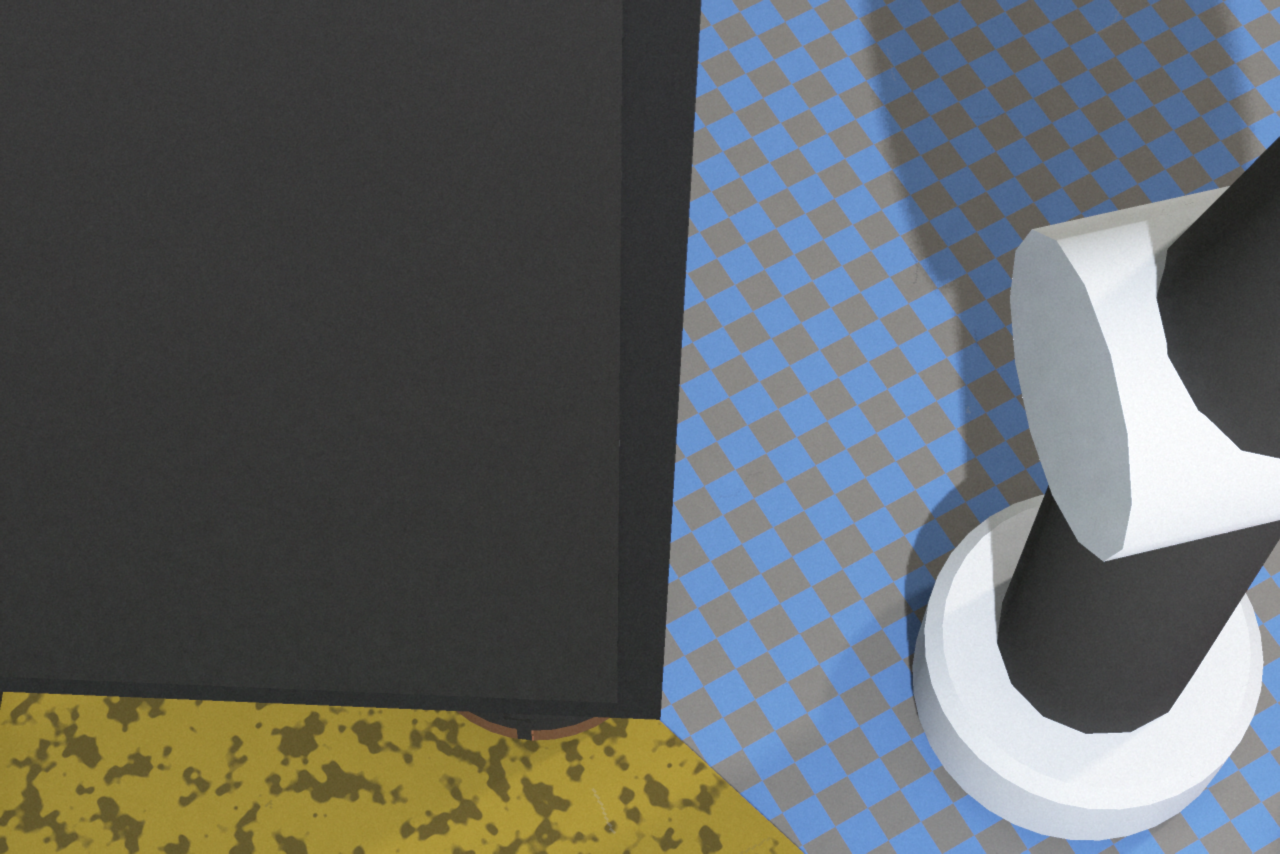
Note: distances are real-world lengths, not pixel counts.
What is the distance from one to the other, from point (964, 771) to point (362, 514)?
0.24 m

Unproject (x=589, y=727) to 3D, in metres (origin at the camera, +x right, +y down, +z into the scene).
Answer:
(-0.013, 0.076, 0.625)

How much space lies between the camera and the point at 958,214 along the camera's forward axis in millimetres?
700

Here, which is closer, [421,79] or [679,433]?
[421,79]

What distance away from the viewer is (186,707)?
634mm

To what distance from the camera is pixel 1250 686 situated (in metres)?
0.60

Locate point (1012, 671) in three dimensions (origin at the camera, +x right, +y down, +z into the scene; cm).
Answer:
(9.0, 5.9, 59.9)

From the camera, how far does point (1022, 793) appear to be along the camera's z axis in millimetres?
599

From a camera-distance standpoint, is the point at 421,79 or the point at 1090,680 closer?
the point at 421,79

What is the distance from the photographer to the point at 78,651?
19.18 inches

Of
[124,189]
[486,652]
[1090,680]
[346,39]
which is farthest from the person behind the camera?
[1090,680]

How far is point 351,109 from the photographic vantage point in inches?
11.97

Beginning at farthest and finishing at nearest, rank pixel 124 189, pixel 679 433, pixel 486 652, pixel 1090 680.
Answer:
pixel 679 433, pixel 1090 680, pixel 486 652, pixel 124 189

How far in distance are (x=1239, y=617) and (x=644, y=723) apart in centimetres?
15.2

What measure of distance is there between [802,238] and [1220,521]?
260 mm

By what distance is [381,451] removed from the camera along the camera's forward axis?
0.40 metres

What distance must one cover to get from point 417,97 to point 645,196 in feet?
0.12

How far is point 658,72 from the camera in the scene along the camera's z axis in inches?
11.61

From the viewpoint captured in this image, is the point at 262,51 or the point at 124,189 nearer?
the point at 262,51

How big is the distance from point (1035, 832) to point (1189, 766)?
0.157 feet

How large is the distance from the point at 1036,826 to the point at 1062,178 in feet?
0.64

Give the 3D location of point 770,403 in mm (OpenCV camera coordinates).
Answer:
(36, -6, 674)

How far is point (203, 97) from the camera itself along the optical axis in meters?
0.30
